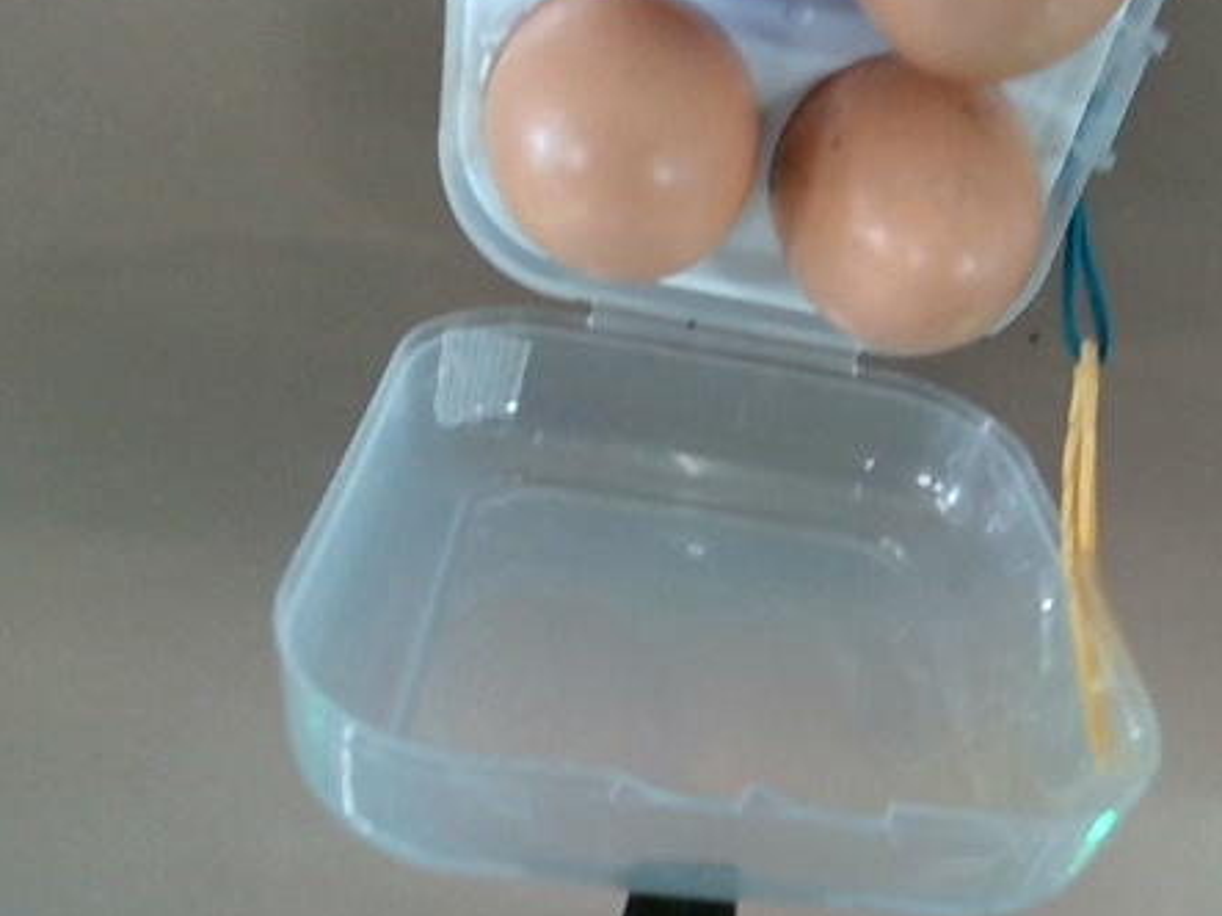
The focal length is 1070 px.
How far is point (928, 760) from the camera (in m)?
0.173
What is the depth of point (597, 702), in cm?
17.7
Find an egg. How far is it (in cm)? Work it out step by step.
Pixel: (624, 131)
Opposite edges: (487, 89), (754, 178)
Size in the image = sqrt((754 - 487)^2 + (178 - 89)^2) = 281 px
True size ≈ 4.1 cm
Depth = focal length * true size / size in the image = 1070 * 4.1 / 281 = 15.6 cm
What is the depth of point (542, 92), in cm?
15.2
